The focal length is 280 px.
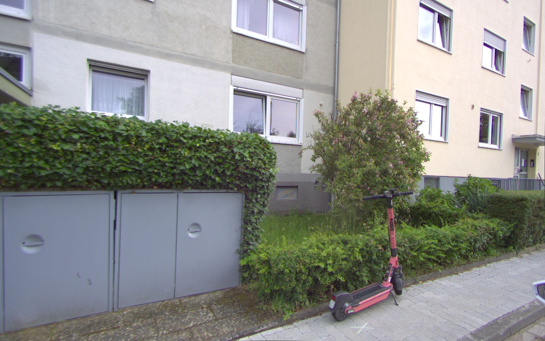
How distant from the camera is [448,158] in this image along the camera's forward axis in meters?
9.32

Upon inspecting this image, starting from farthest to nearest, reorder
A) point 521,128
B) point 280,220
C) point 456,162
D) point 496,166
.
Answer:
point 521,128
point 496,166
point 456,162
point 280,220

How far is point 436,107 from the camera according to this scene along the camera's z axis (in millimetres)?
9398

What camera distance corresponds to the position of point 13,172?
2.20 meters

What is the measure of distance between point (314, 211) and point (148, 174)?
6.84 m

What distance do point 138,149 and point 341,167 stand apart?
3783mm

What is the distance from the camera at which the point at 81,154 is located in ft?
7.95

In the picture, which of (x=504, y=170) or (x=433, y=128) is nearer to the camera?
(x=433, y=128)

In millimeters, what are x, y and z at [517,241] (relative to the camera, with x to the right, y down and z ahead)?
(4450, 1209, 5119)

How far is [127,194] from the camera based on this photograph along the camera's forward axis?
265 cm

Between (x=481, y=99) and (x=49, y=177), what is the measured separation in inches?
502

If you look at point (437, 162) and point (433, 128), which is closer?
point (437, 162)

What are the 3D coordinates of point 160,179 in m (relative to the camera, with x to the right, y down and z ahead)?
(-1.12, 0.07, 2.73)

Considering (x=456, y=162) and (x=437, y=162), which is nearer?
(x=437, y=162)

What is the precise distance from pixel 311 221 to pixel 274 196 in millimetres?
1838

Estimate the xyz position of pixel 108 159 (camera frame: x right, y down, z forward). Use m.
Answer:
(-1.49, -0.11, 2.49)

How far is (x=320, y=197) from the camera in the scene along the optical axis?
9168mm

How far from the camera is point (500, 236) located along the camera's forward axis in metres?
5.23

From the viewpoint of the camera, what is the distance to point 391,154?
18.7 feet

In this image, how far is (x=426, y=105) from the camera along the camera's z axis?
8.89 metres

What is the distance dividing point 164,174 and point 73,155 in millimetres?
750

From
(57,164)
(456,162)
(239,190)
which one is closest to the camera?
(57,164)

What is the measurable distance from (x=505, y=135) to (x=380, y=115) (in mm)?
9434
